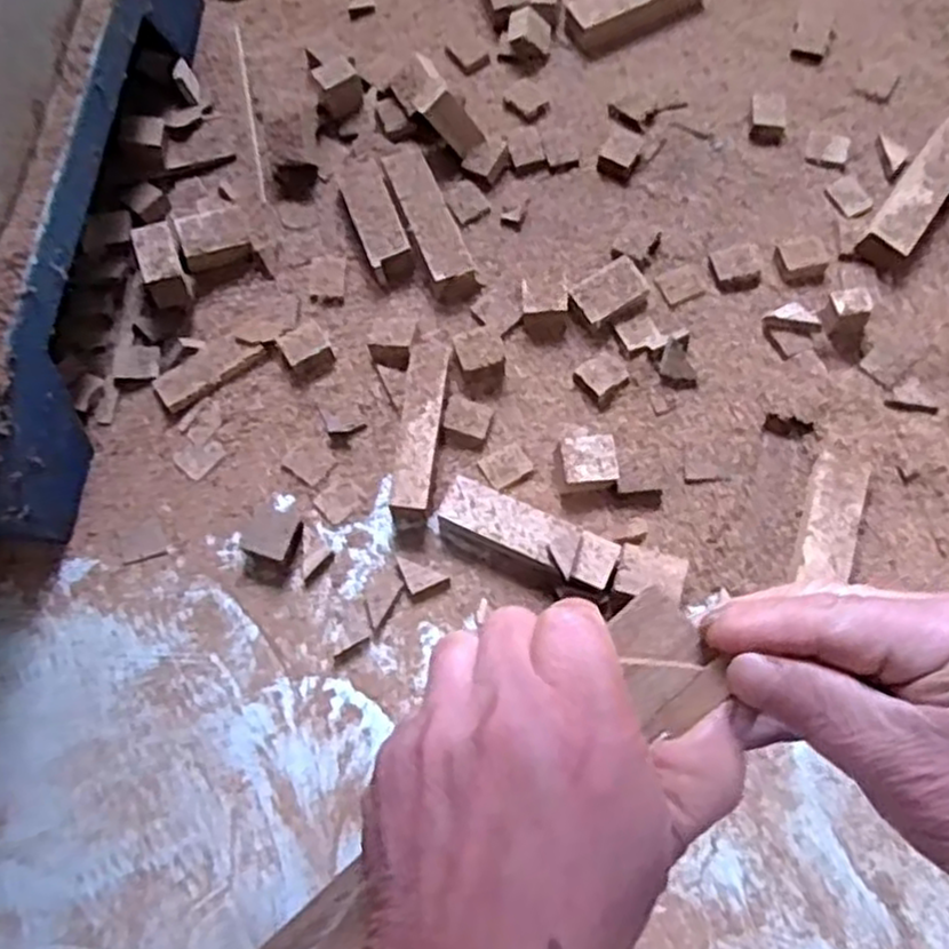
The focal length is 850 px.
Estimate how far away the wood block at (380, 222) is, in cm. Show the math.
Opposite edges: (353, 163), (400, 281)
Real size ≈ 10.7 cm
Apparent size = √((400 − 353)² + (281 − 163)²) = 127 px
Depth = focal length × real size ÷ apparent size = 850 × 10.7 ÷ 127 = 71.6 cm
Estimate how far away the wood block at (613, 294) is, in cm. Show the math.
Opposite edges: (578, 314), (641, 273)
Real size ≈ 6.1 cm
Apparent size = √((641 − 578)² + (314 − 273)²) = 75 px
Depth = focal length × real size ÷ apparent size = 850 × 6.1 ÷ 75 = 69.1 cm
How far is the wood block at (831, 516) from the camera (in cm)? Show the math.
Opposite edges: (840, 449), (814, 582)
Real size ≈ 9.9 cm
Apparent size = √((840 − 814)² + (582 − 449)²) = 136 px
Depth = focal length × real size ÷ apparent size = 850 × 9.9 ÷ 136 = 61.9 cm
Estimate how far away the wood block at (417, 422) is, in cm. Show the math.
Opposite edges: (432, 337), (406, 531)
Real size ≈ 15.0 cm
Apparent size = √((432 − 406)² + (531 − 337)²) = 196 px
Depth = focal length × real size ÷ apparent size = 850 × 15.0 ÷ 196 = 65.1 cm
